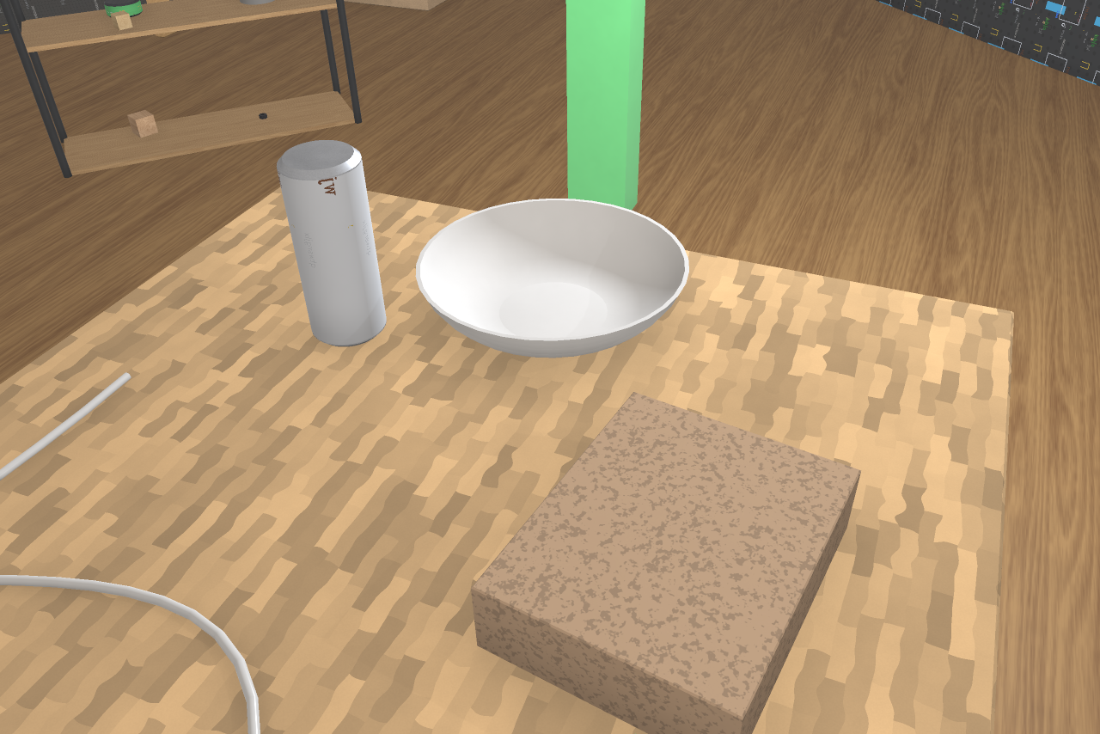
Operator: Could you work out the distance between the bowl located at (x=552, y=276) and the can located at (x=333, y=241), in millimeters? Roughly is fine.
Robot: 182 mm
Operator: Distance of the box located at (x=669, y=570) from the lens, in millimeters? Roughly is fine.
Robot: 427 mm
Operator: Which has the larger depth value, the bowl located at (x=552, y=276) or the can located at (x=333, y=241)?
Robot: the bowl
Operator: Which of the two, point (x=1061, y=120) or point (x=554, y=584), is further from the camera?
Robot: point (x=1061, y=120)
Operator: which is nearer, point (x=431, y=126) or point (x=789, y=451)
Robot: point (x=789, y=451)
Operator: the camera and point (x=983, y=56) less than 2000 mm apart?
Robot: no
